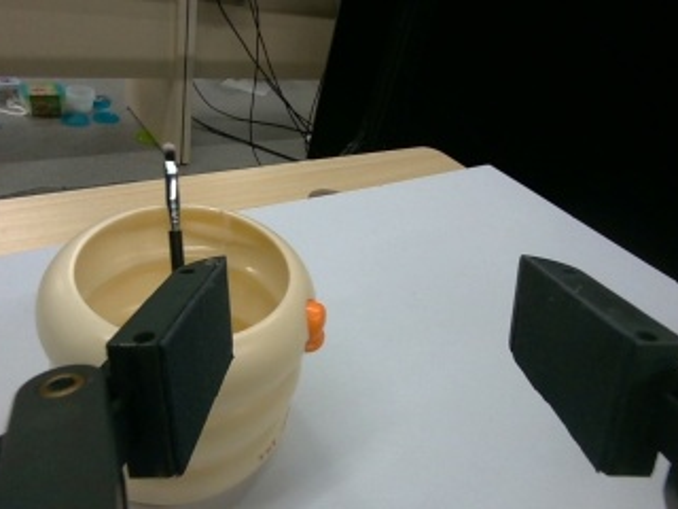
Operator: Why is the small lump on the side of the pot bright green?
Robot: The small lump on the side of the pot is orange, not green.
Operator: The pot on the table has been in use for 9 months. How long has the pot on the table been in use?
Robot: 9 months
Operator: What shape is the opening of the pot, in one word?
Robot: Round
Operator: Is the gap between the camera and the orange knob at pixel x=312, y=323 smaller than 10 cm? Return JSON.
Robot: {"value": false}
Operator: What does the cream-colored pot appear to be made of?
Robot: It appears to be made of glazed ceramic.
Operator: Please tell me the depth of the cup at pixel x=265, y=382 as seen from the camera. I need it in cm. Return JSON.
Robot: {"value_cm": 16.5}
